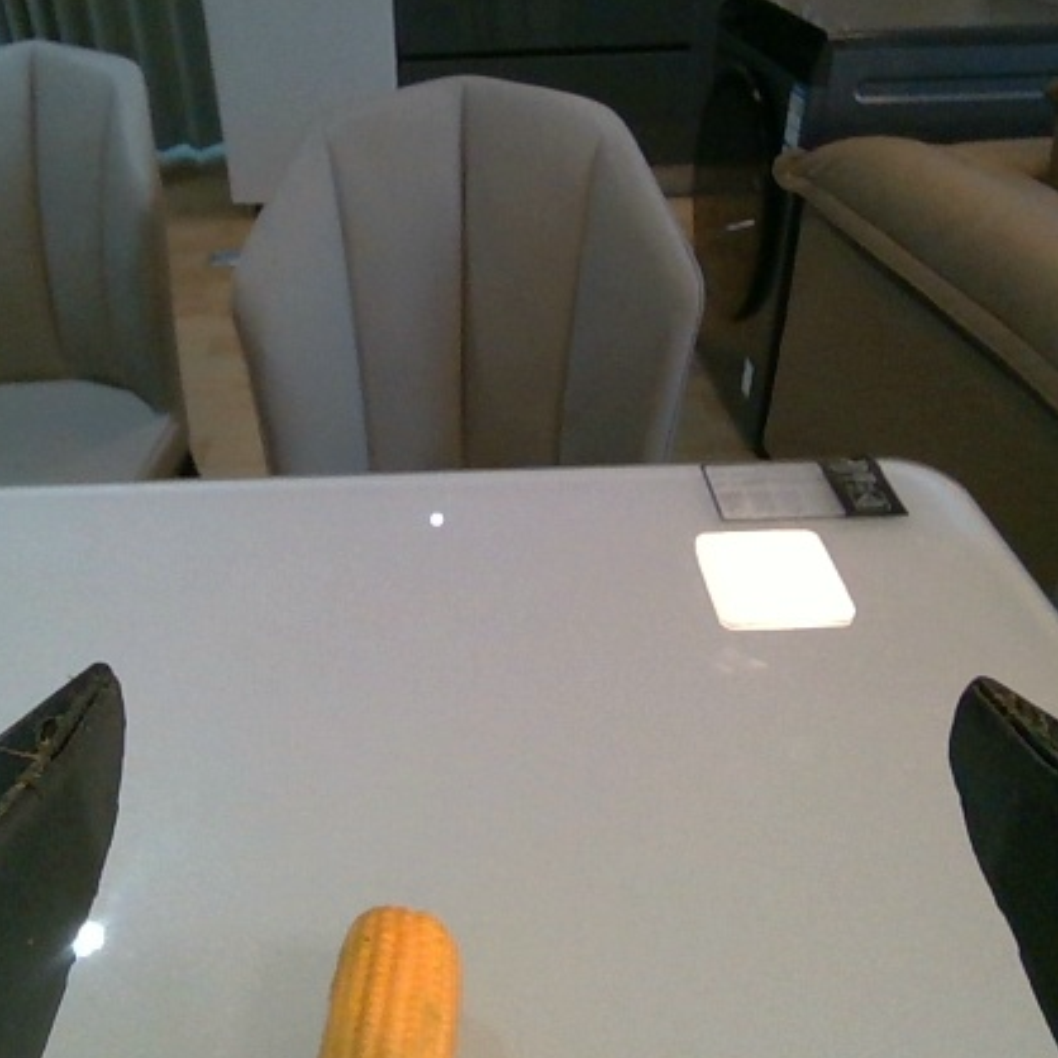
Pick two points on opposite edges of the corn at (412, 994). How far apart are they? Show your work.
Actual span ~ 4.7 cm
Endpoints: (332, 990), (458, 997)
Span in pixels = sqrt((458 - 332)**2 + (997 - 990)**2) = 126 px
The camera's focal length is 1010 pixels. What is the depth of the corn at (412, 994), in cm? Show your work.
Distance from the camera = focal length * actual span / span in pixels = 1010 * 4.7 / 126 = 37.7 cm
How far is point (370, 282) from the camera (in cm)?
103.5
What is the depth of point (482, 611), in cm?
65.7
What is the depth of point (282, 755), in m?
0.55
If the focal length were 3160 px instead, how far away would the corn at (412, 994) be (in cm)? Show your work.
Distance from the camera = focal length * actual span / span in pixels = 3160 * 4.7 / 126 = 117.9 cm
